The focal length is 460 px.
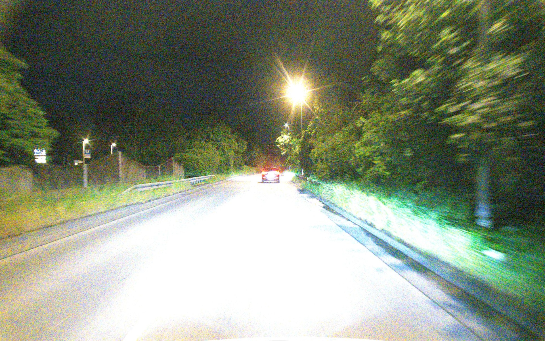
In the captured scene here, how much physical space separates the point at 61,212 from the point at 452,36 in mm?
10018

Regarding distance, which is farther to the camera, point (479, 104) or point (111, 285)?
point (111, 285)

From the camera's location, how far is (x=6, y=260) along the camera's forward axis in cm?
790

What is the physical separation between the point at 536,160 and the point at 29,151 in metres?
13.8

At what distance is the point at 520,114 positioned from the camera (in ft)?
14.8

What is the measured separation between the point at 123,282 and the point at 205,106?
6199cm

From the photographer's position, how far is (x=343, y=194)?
1644 cm

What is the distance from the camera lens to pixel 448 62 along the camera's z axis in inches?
292

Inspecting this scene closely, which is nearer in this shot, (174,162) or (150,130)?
(174,162)

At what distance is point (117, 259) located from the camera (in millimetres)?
7862

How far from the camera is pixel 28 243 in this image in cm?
942

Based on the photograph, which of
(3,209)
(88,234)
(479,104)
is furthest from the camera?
(88,234)

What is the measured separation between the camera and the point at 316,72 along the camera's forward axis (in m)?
37.4

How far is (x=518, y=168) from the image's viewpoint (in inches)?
209

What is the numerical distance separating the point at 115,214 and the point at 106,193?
6.39 ft

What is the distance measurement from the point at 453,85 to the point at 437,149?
116 centimetres

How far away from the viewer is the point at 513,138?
518 centimetres

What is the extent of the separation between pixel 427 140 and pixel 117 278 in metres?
5.00

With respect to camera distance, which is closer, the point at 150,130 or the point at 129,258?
the point at 129,258

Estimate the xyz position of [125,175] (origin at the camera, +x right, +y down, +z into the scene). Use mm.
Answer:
(-7264, 356, 21938)

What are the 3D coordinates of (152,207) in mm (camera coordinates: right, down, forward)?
(-5007, 1507, 18376)

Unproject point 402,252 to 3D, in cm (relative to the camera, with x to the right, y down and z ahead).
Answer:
(233, 150, 848)

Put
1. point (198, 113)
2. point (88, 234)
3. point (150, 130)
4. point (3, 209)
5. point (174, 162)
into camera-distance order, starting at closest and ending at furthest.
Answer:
point (3, 209) → point (88, 234) → point (174, 162) → point (150, 130) → point (198, 113)
